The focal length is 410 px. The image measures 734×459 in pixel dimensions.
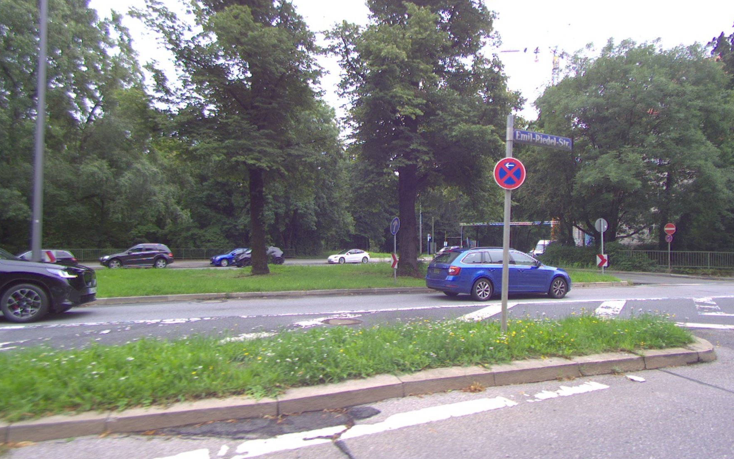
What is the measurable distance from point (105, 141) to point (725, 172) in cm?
4681

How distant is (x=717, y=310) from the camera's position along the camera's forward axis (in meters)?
9.56

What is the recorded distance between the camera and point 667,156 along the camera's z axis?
25005 millimetres

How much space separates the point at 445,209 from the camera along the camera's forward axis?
7467 cm

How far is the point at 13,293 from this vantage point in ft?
24.9

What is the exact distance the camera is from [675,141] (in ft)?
89.9

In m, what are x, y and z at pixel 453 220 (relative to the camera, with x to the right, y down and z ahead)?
(15.81, -1.54, 75.04)

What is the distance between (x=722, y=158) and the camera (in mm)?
25976

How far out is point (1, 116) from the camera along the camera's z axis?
91.6 feet

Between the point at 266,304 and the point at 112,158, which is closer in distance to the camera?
the point at 266,304

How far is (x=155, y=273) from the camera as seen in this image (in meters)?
15.8

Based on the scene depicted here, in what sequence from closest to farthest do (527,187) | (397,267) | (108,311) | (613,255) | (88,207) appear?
1. (108,311)
2. (397,267)
3. (613,255)
4. (527,187)
5. (88,207)

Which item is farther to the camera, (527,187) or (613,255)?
(527,187)

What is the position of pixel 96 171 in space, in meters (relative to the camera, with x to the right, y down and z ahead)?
(-21.02, -4.31, 31.96)

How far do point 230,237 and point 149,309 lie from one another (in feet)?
120

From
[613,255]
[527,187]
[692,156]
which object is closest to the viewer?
[692,156]

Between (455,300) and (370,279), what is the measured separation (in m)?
4.30

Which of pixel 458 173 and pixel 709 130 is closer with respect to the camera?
pixel 458 173

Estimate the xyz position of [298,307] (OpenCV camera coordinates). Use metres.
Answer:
(-1.55, 1.71, 9.29)

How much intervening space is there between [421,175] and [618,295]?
9.53 meters

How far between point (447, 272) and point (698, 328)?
5389 mm

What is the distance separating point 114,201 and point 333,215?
20.9 meters

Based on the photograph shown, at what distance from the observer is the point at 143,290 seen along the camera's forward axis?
1149cm
